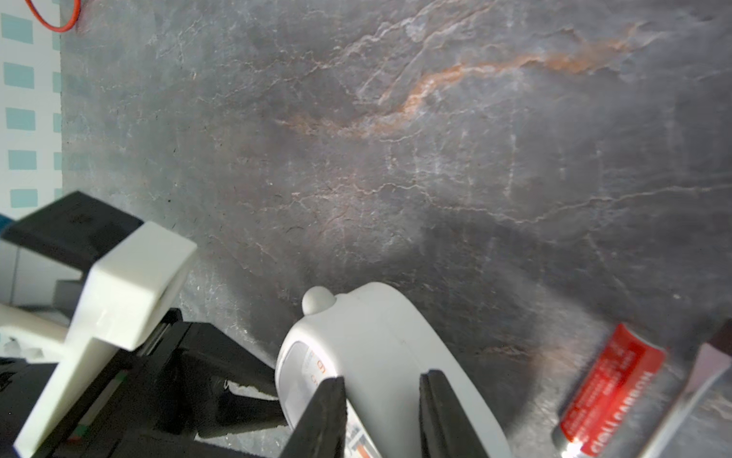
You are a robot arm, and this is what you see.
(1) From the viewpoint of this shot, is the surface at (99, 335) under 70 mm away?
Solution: Nope.
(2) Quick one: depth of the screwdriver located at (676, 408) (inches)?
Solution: About 3.9 in.
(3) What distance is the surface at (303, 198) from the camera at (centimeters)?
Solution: About 19.3 cm.
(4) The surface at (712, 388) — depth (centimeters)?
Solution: About 9.3 cm.
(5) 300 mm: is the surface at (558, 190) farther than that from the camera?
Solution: Nope.
